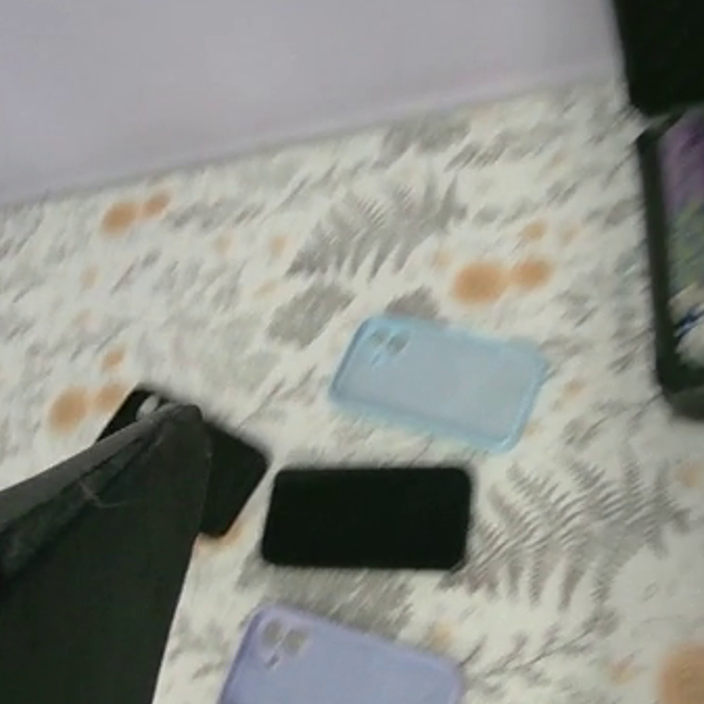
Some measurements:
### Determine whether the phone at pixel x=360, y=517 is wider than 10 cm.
No.

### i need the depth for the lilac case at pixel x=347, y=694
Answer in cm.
Depth: 54.1 cm.

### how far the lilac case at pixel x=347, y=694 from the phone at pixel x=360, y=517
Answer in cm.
Around 11.0 cm.

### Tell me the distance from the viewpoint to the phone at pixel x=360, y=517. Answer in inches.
It's about 23.5 in away.

